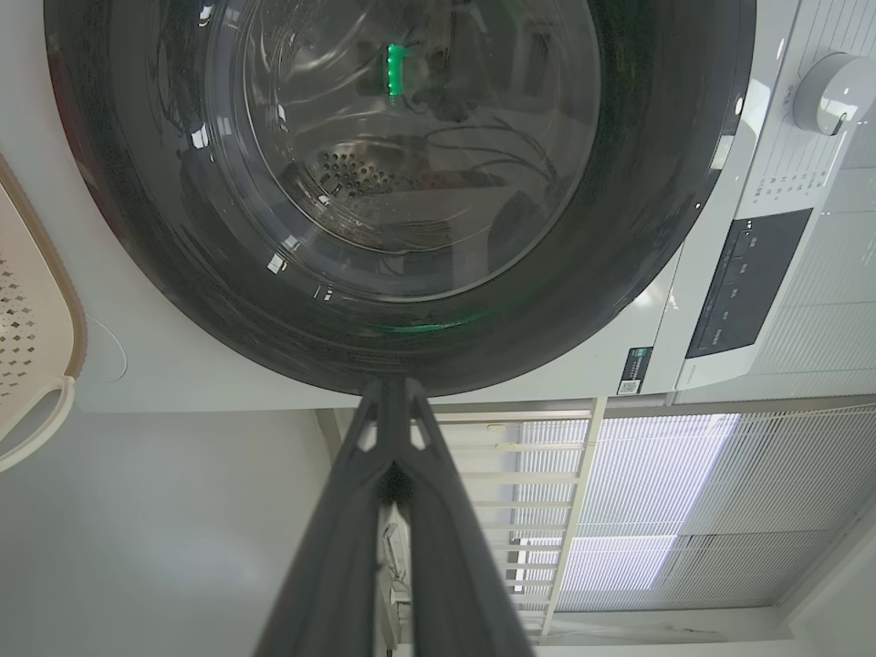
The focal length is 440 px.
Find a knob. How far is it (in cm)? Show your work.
Position in the image: (840, 83)
Opposite edges: (823, 133), (849, 54)
Size in the image = √((849 − 823)² + (133 − 54)²) = 83 px
Physical size ≈ 5.6 cm
Distance = focal length × physical size ÷ size in the image = 440 × 5.6 ÷ 83 = 29.7 cm
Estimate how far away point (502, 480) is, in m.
1.793
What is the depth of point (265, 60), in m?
0.349
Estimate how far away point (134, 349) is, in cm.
48.6
